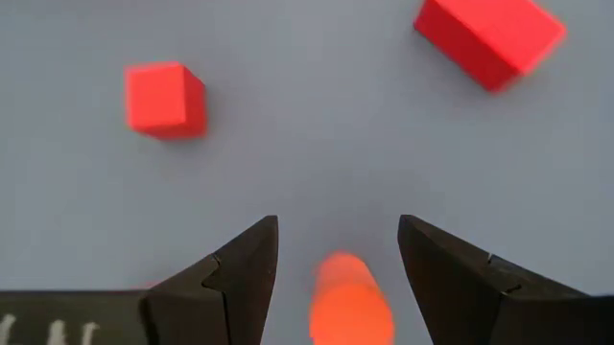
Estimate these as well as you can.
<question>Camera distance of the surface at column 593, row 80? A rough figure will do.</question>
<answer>0.16 m</answer>
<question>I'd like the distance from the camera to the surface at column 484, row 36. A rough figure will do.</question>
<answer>0.14 m</answer>
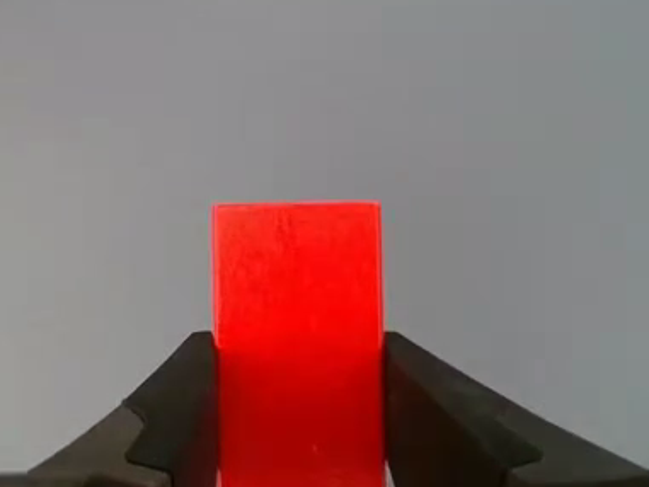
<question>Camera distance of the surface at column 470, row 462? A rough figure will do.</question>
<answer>0.07 m</answer>
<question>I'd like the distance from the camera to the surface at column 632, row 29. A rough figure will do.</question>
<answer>0.17 m</answer>
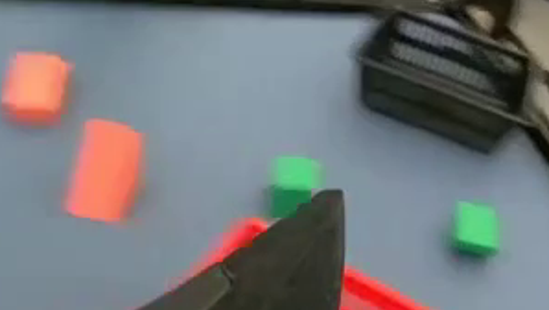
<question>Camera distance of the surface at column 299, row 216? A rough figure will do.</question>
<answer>0.09 m</answer>
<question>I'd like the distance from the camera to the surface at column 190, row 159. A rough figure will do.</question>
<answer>0.44 m</answer>
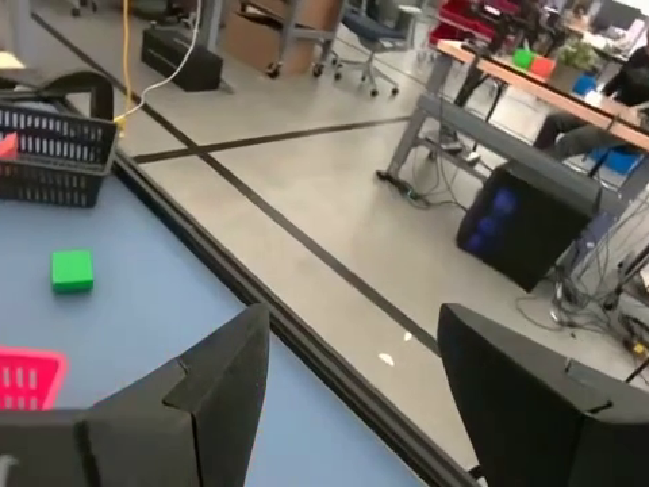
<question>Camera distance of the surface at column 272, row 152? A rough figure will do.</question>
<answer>2.46 m</answer>
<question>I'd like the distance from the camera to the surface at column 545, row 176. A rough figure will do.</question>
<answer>2.03 m</answer>
